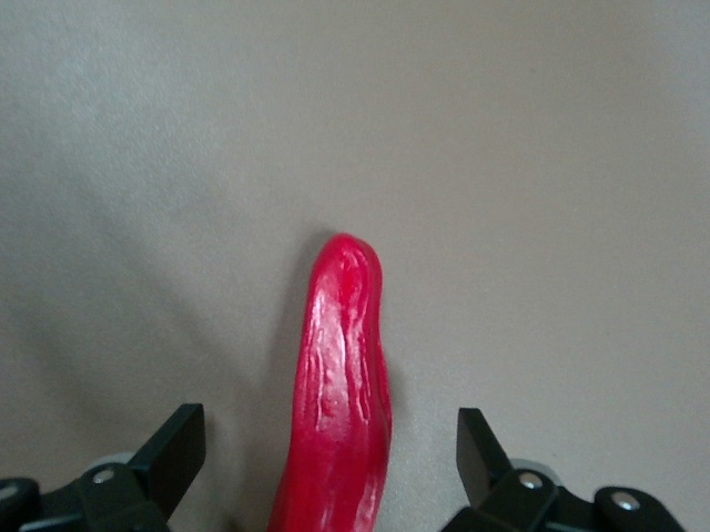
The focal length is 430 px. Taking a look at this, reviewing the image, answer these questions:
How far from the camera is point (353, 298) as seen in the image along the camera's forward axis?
14.9 cm

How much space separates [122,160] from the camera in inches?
6.11

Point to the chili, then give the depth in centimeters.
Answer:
(345, 367), 14.3 centimeters

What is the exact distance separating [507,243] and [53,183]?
0.179 metres

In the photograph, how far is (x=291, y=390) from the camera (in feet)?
0.527

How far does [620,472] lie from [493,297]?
3.93 inches

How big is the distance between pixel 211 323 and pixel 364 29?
14.0 centimetres

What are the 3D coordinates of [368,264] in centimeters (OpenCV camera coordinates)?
(0.4, -0.2, 15.3)

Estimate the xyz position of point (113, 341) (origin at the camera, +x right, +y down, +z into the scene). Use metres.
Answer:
(-0.085, 0.025, 0.147)

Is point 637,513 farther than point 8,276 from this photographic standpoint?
No

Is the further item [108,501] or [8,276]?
[8,276]

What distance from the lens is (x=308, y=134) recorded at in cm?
17.4

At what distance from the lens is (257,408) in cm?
15.7

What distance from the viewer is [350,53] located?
0.600ft

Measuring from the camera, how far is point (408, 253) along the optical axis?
0.179 metres

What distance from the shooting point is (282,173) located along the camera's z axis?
16.9cm

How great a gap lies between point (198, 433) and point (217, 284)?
0.171ft

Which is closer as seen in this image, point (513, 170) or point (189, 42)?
point (189, 42)
